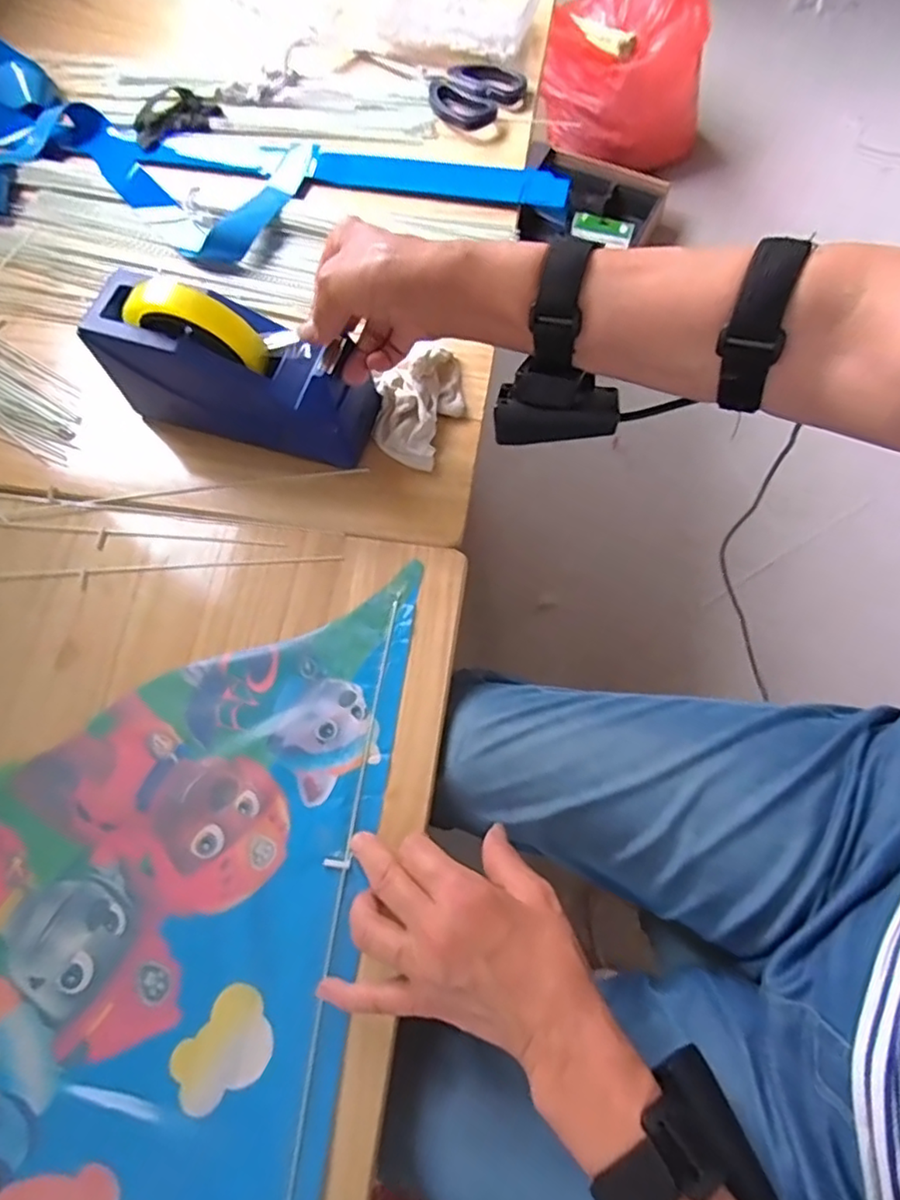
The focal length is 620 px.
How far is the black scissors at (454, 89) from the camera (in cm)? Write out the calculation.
Edge pixels: (359, 58), (522, 74)
True size parallel to the image plane ≈ 17.2 cm
Size in the image = sqrt((522 - 359)^2 + (74 - 58)^2) = 164 px
Depth = focal length * true size / size in the image = 620 * 17.2 / 164 = 65.0 cm
